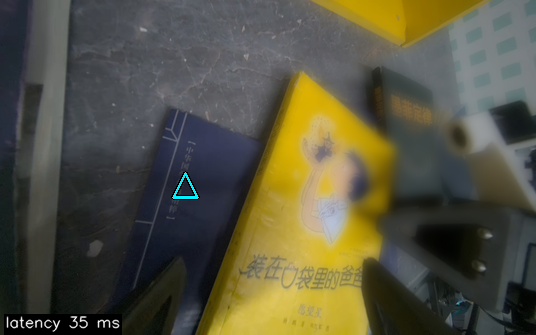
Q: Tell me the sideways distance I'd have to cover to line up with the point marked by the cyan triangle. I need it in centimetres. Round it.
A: Left by 6 centimeters.
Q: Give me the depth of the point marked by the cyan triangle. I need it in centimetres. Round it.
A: About 12 centimeters.
